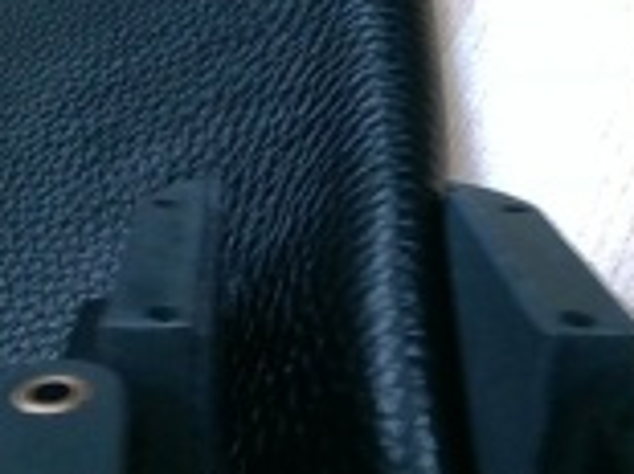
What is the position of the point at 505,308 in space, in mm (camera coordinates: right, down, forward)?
(16, 6, 80)

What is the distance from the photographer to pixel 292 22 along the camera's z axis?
0.416ft

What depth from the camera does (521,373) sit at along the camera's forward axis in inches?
3.03

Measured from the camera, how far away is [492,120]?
5.28 inches

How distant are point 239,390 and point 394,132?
3.5 cm

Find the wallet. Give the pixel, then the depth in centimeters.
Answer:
(198, 26), 13.6 centimeters

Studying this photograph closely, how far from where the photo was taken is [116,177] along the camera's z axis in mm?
120

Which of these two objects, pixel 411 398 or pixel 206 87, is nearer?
pixel 411 398

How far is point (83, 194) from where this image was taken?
12.1 centimetres

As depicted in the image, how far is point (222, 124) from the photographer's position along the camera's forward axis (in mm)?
118

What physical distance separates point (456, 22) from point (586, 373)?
0.09 meters

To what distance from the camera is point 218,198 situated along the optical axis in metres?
0.10

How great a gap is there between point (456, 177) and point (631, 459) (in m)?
0.06

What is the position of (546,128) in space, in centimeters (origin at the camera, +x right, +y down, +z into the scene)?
(3.3, -1.6, 13.1)

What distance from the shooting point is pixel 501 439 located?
81mm

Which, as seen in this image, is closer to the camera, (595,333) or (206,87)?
(595,333)

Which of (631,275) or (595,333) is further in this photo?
(631,275)
